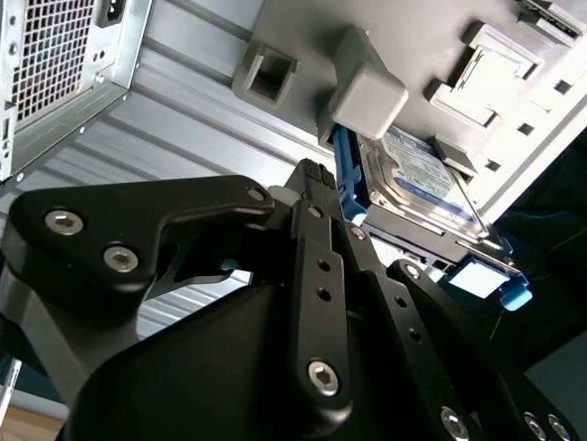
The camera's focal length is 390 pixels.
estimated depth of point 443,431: 6.5 cm
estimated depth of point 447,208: 23.7 cm
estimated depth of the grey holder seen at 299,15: 28.7 cm
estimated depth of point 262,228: 11.5 cm
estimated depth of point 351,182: 22.0 cm
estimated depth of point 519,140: 34.1 cm
